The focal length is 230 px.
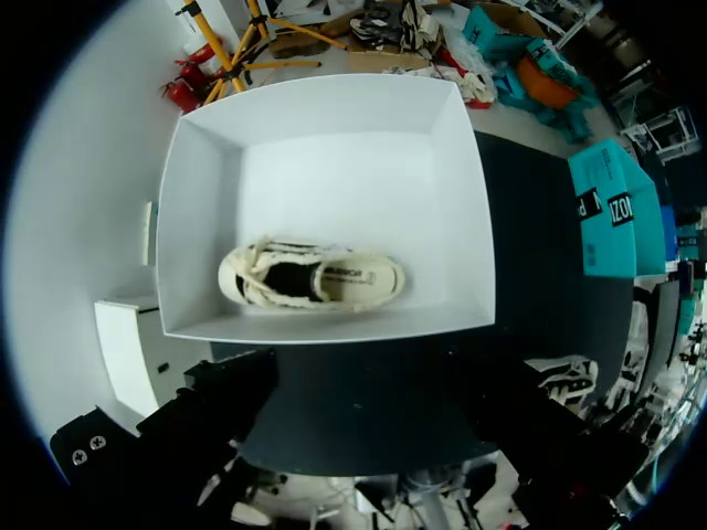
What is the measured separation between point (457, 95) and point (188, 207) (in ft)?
1.272

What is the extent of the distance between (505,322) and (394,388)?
0.223 metres

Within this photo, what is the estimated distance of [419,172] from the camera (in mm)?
343

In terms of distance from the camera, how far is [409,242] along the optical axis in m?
0.344

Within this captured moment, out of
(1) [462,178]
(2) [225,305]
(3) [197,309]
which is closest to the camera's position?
(1) [462,178]

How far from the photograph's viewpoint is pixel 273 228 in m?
0.341

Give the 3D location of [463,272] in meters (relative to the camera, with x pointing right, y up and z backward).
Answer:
(0.130, -0.001, -0.274)

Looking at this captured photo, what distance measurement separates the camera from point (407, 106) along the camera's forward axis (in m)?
0.266

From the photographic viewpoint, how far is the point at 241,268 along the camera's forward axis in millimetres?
264

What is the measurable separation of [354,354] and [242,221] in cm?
27.8

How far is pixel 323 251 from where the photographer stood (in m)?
0.287

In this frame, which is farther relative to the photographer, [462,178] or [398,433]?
[398,433]

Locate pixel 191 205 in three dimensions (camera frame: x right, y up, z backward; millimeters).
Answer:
(-246, 95, -266)

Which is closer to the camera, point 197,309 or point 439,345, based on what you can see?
point 197,309

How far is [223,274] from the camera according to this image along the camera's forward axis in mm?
292

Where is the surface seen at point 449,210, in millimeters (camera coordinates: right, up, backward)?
(126, 86, -307)

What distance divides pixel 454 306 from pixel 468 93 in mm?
1446

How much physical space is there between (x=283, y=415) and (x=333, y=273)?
0.276 meters

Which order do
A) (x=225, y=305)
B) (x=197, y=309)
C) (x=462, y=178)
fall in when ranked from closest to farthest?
(x=462, y=178) < (x=197, y=309) < (x=225, y=305)

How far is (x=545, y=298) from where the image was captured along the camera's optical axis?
35.0cm

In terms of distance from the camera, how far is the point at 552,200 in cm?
34.9

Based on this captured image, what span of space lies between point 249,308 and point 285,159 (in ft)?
0.817
